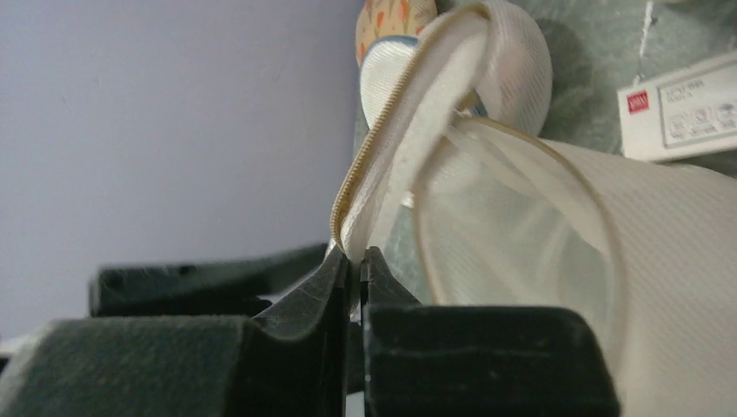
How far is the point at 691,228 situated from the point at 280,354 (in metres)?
0.24

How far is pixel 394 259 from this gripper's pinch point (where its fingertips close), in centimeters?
46.5

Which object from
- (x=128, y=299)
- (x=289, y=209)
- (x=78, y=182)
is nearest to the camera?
(x=128, y=299)

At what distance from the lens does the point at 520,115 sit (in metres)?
0.31

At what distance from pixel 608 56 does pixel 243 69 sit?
54.6cm

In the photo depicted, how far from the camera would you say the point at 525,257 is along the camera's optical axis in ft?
0.66

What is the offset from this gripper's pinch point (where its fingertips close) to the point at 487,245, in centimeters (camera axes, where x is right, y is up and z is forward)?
(6.8, -0.3, 6.1)

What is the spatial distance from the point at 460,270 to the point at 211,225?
21.91 inches

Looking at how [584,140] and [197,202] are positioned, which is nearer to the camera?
[584,140]

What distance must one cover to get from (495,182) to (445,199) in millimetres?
31

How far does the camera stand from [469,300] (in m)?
0.22

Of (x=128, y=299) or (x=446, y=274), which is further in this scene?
(x=446, y=274)

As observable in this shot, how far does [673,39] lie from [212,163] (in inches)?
24.58

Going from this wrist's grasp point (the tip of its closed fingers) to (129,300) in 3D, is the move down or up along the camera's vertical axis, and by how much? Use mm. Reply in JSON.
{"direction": "down", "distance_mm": 28}

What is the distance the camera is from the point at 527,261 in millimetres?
202

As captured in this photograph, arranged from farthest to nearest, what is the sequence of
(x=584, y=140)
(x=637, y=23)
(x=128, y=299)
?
(x=584, y=140) → (x=637, y=23) → (x=128, y=299)

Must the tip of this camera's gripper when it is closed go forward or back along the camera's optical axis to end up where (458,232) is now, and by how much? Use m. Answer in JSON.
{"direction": "forward", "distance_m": 0.069}

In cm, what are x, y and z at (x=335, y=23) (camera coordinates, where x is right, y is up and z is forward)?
(-7.5, 34.0, 69.9)

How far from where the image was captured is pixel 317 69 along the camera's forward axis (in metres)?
0.70

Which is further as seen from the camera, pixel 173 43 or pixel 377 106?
pixel 173 43

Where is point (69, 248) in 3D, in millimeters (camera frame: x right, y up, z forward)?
(-469, -63, 573)

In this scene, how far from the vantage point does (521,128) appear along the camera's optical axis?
12.60 inches

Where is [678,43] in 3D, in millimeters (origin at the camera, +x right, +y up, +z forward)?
(214, 115, 263)

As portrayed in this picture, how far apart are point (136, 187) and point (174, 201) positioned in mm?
59

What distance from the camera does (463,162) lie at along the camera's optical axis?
20.7 cm

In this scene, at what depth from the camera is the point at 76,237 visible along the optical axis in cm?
57.4

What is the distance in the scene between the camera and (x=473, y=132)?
0.654 ft
